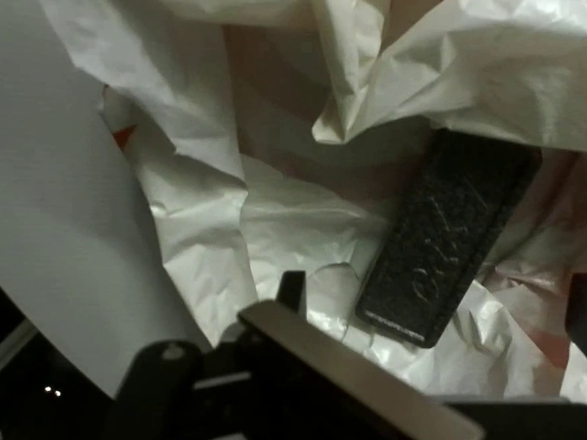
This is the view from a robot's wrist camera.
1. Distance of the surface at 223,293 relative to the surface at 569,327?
18.5 centimeters or so.
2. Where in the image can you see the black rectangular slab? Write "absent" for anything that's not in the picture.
444,238
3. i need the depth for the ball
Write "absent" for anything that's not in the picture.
absent
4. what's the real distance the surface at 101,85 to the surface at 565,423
roughly 29.2 centimeters
